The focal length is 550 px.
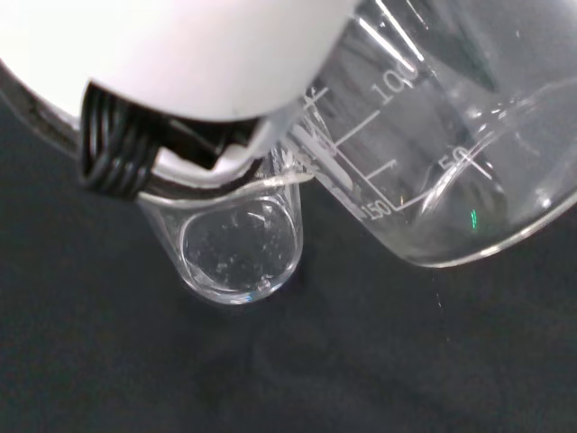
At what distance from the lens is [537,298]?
26.1 centimetres

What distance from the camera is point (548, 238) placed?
0.903 feet

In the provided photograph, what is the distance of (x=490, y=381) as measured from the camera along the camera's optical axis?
9.61 inches

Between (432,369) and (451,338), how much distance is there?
0.68 inches

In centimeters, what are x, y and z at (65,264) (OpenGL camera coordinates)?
(-11.3, -2.4, -27.9)

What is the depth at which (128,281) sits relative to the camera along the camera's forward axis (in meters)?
0.273

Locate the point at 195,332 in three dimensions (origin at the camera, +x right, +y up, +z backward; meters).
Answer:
(-0.045, -0.054, -0.260)

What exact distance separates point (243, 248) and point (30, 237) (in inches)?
4.38

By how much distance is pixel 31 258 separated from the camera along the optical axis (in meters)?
0.281

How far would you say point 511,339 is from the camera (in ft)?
0.828

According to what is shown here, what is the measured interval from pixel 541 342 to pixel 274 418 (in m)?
0.125

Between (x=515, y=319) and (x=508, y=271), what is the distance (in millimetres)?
24

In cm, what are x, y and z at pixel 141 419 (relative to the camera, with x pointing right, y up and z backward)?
(-6.5, -8.8, -24.2)

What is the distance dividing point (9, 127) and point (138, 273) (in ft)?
0.415

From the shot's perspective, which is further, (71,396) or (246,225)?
(246,225)

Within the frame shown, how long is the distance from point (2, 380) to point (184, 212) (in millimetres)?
113

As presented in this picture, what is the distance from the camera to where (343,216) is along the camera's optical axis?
28.6cm

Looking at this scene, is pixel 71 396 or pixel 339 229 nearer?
pixel 71 396

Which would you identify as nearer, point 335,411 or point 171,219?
point 335,411

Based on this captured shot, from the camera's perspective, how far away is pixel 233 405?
9.56 inches

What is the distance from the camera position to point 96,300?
0.269m
